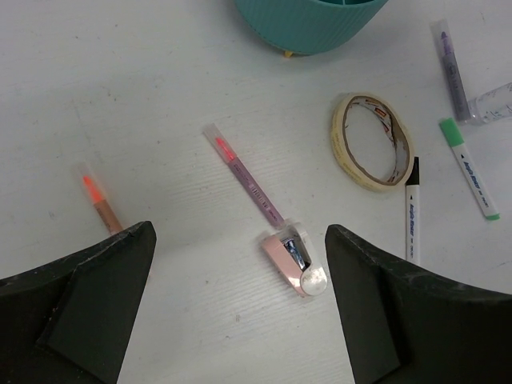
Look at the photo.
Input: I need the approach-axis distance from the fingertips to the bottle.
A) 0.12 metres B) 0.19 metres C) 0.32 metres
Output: B
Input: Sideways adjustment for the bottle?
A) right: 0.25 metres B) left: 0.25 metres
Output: A
